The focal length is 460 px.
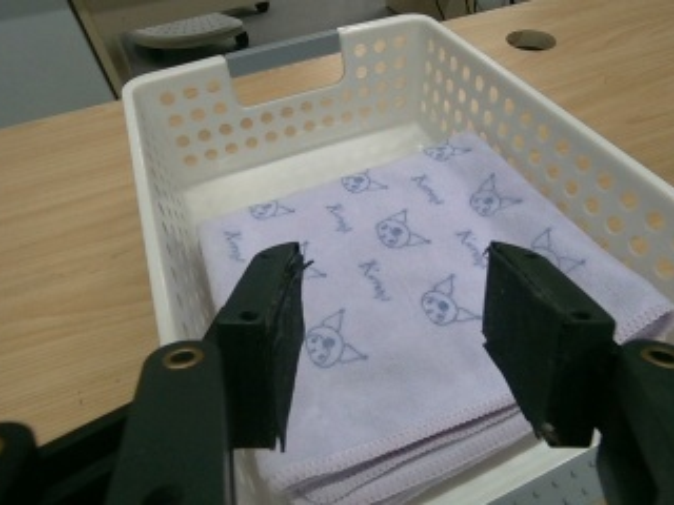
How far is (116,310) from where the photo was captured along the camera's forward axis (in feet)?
0.887

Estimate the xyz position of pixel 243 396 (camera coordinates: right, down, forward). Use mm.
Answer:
(-15, 23, 74)

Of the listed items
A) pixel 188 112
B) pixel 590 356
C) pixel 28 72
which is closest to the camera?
pixel 590 356

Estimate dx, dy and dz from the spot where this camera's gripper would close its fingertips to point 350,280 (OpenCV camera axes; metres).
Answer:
(-0.005, 0.007, 0.119)

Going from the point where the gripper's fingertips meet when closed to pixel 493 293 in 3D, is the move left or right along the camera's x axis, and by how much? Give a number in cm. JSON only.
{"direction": "right", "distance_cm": 2.1}

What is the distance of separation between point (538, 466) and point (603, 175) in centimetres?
14.8

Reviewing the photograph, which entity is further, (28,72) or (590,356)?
(28,72)

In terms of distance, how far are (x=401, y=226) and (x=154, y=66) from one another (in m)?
1.755

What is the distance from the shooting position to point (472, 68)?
280mm

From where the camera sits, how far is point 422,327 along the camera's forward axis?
0.213 metres

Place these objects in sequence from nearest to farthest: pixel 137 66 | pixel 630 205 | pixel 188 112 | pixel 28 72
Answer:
1. pixel 630 205
2. pixel 188 112
3. pixel 28 72
4. pixel 137 66

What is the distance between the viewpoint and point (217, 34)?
1.709 m

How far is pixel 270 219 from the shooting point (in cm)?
26.7

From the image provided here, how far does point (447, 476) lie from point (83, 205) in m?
0.305

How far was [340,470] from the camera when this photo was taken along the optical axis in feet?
0.566

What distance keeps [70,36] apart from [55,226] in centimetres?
108.4

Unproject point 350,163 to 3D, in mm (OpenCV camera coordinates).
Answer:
(10, -67, 342)

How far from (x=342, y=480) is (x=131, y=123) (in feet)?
0.681

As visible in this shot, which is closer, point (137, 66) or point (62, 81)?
point (62, 81)

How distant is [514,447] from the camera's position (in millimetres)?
193

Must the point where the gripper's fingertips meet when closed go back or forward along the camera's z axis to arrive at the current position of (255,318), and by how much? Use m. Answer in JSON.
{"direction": "back", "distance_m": 0.040}

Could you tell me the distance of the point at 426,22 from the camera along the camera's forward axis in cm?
31.2

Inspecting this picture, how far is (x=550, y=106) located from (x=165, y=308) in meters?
0.209

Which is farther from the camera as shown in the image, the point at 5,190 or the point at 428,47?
the point at 5,190

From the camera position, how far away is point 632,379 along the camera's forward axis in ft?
0.203

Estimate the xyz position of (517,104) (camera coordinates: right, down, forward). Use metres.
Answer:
(0.101, -0.083, 0.253)

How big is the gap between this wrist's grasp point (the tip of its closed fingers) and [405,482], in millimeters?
104
